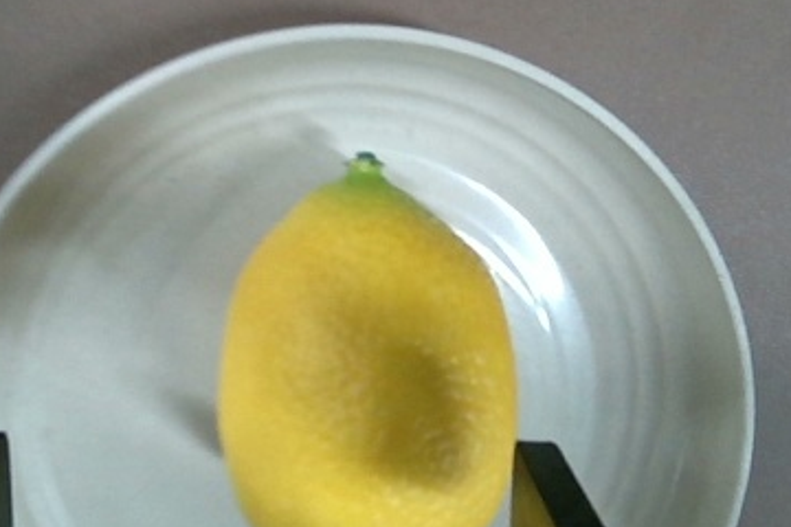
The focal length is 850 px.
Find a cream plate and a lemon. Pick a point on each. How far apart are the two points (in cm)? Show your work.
Cream plate: at (73, 345), depth ≈ 20.8 cm
Lemon: at (365, 389), depth ≈ 15.9 cm
Offset in the image plane ≈ 6.9 cm
Depth offset = 20.8 - 15.9 = 4.9 cm
Total distance = √(offset in the image plane² + depth offset²) = √(6.9² + 4.9²) = 8.5 cm
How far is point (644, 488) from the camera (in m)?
0.22
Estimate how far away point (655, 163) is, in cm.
20.0
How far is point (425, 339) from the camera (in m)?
0.16
